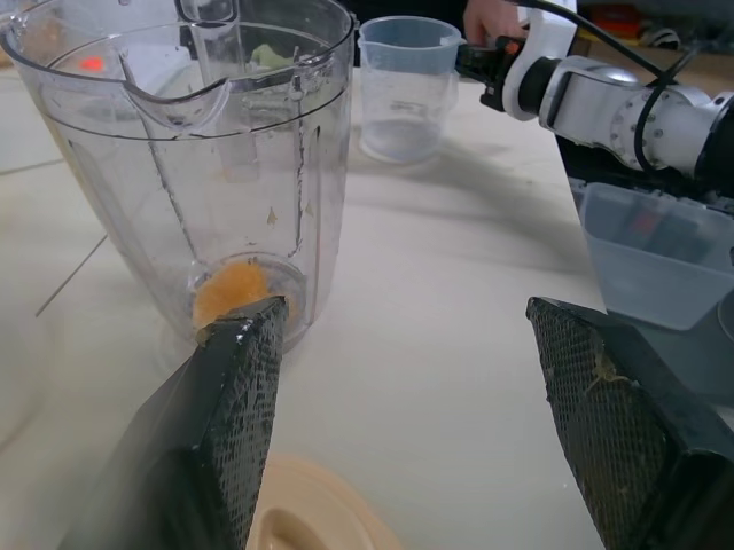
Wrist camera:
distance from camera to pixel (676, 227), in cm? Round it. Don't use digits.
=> One hundred nineteen centimetres
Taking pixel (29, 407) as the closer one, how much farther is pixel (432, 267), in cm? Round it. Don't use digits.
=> Ten centimetres
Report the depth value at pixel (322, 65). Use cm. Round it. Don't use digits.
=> Fifteen centimetres
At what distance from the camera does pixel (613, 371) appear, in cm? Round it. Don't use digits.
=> Seven centimetres
